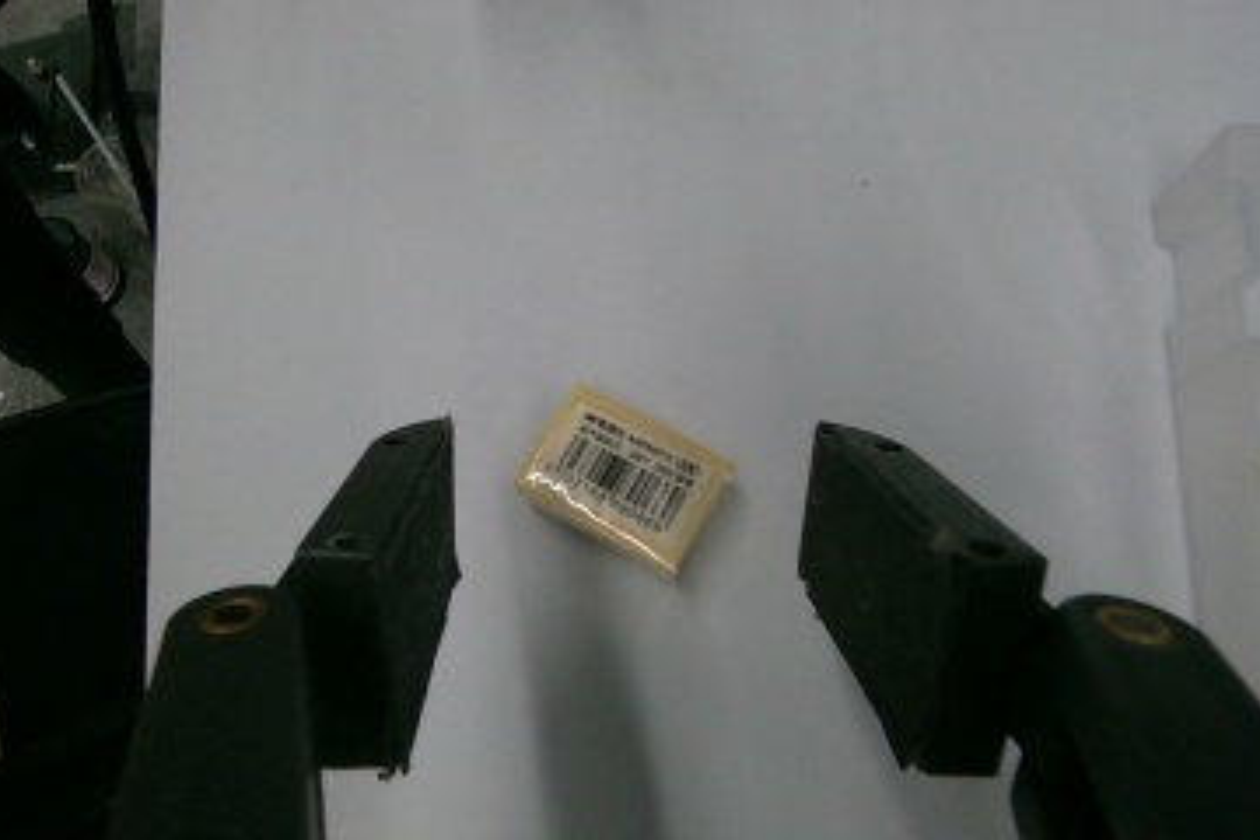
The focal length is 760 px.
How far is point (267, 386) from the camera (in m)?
0.164
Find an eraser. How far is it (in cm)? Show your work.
Pixel: (628, 477)
Edges: (544, 436), (702, 519)
Size in the image = sqrt((702 - 544)^2 + (519 - 436)^2) = 178 px
Physical size ≈ 3.1 cm
Depth = focal length * physical size / size in the image = 760 * 3.1 / 178 = 13.2 cm
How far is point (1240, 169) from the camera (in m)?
0.135
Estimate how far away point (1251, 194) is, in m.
0.142
